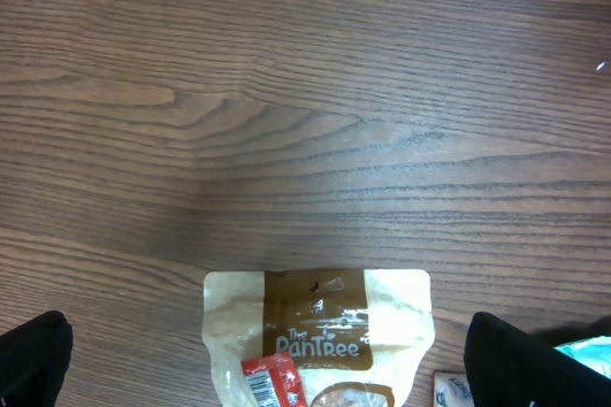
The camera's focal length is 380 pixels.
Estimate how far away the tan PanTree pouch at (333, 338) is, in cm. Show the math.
True span ≈ 15.5 cm
Endpoints: (203, 338), (433, 338)
Apparent span = 433 − 203 = 230 px
Distance = focal length × true span ÷ apparent span = 380 × 15.5 ÷ 230 = 25.6 cm
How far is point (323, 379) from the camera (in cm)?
23.7
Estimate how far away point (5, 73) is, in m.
0.28
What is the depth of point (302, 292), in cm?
25.7
